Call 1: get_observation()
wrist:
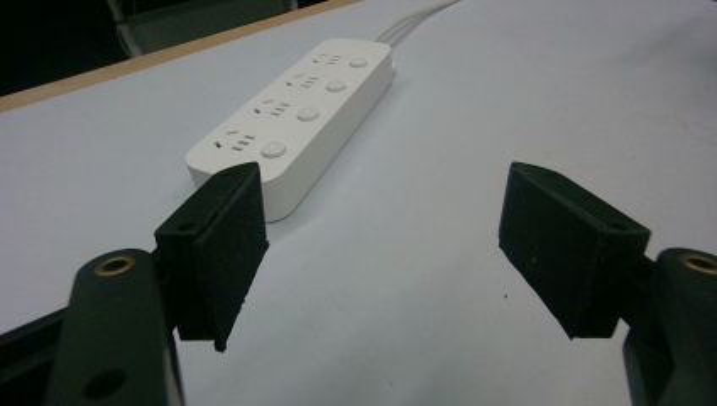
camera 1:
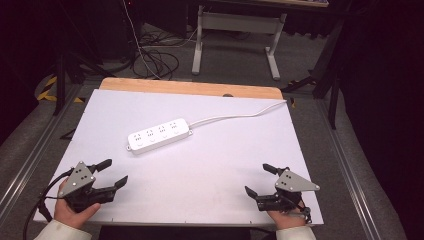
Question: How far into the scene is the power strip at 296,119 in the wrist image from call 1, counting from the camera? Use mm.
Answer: 246 millimeters

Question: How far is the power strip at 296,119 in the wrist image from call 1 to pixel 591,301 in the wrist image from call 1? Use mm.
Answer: 207 millimeters

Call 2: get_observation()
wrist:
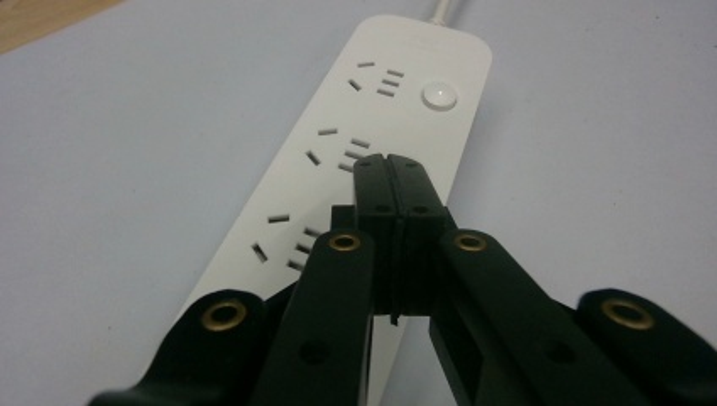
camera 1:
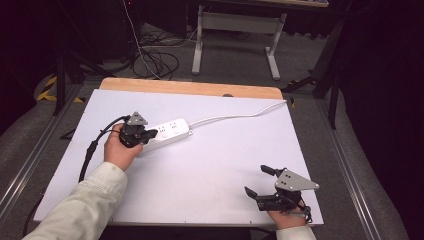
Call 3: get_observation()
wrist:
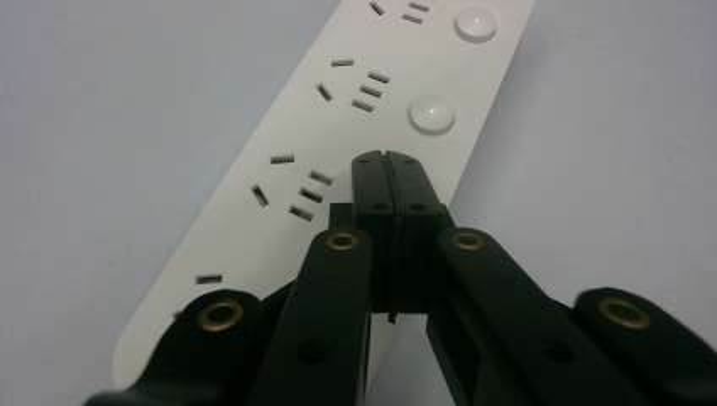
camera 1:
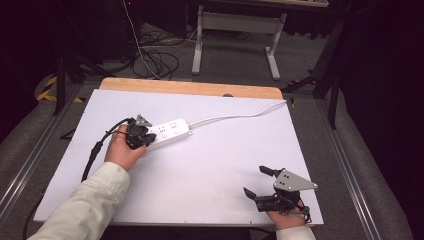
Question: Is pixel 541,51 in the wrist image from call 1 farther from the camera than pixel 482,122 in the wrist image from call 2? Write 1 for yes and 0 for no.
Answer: 1

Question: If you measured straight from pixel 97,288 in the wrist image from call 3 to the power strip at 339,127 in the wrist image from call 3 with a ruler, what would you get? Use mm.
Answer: 109 millimeters

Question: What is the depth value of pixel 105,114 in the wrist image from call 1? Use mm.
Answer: 334 millimeters

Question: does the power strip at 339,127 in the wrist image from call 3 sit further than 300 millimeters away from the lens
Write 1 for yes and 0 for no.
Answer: 0

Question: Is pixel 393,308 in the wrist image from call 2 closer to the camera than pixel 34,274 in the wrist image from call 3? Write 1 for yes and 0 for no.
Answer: 1

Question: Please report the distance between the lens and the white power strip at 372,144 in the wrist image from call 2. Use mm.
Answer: 149 millimeters

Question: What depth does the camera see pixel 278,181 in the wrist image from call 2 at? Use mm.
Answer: 140 millimeters

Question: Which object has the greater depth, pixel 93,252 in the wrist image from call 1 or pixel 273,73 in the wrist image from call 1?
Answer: pixel 273,73 in the wrist image from call 1

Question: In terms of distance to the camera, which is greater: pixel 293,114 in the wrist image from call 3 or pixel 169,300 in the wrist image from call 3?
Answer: pixel 293,114 in the wrist image from call 3

